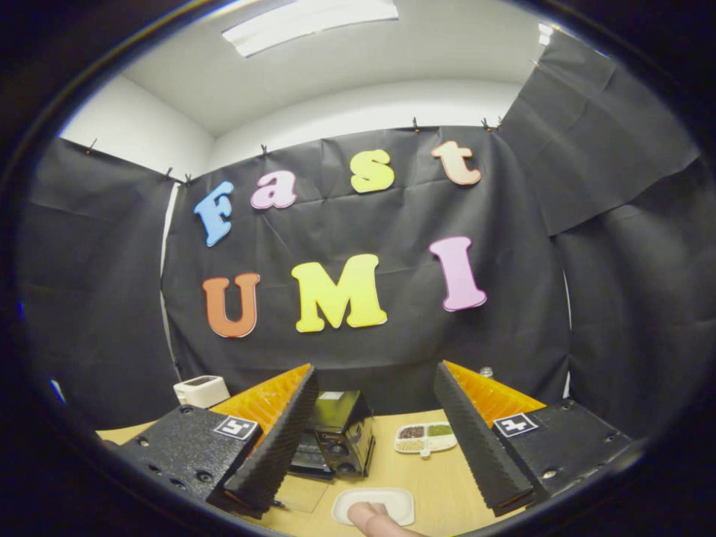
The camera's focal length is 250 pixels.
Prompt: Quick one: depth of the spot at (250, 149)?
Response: 138.2 cm.

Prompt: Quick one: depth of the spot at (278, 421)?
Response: 8.3 cm.

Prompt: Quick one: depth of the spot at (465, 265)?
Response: 82.7 cm.

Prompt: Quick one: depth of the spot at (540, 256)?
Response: 76.2 cm.

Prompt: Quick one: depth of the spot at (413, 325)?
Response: 81.4 cm.

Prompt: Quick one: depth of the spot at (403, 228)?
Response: 92.1 cm.

